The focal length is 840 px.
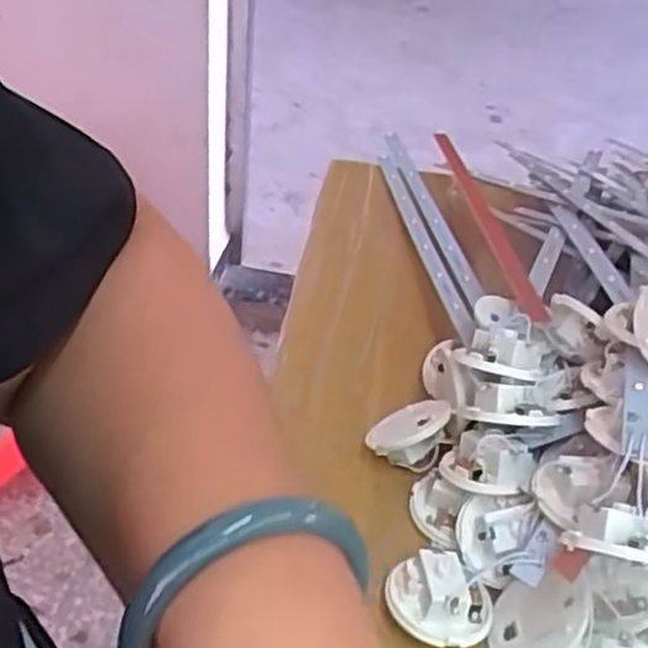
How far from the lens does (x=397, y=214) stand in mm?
507

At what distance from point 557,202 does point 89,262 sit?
286mm

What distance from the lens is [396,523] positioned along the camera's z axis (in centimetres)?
34.0

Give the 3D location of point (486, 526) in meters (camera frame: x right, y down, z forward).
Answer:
(0.060, 0.074, 0.313)

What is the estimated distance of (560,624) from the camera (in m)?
0.287

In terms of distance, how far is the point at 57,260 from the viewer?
0.872 ft

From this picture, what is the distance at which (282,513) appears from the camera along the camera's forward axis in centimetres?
22.5

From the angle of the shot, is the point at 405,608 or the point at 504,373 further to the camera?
the point at 504,373

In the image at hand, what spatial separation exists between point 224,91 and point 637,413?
1.362m

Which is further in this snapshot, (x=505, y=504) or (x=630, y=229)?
(x=630, y=229)

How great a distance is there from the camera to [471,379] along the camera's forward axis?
13.35 inches

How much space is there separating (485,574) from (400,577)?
3.3cm

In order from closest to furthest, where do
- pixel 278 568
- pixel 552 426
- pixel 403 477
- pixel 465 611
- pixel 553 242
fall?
1. pixel 278 568
2. pixel 465 611
3. pixel 552 426
4. pixel 403 477
5. pixel 553 242

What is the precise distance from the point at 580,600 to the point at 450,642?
0.151ft

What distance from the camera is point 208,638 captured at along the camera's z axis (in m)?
0.198

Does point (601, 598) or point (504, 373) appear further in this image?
point (504, 373)

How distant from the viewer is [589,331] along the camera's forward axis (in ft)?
1.150

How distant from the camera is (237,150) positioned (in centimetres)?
163.3

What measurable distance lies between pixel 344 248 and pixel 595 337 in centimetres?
18.0

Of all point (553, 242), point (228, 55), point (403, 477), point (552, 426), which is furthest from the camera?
point (228, 55)

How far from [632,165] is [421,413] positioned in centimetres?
31.9

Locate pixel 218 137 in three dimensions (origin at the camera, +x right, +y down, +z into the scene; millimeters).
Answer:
(-200, -353, 1577)

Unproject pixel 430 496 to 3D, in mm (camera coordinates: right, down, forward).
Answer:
(43, 69, 341)
